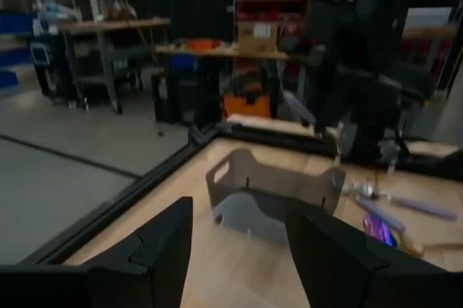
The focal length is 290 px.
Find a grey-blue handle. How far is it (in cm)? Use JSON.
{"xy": [365, 203], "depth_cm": 50.8}
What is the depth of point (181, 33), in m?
4.122
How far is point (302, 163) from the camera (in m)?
0.658
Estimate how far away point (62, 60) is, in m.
3.650
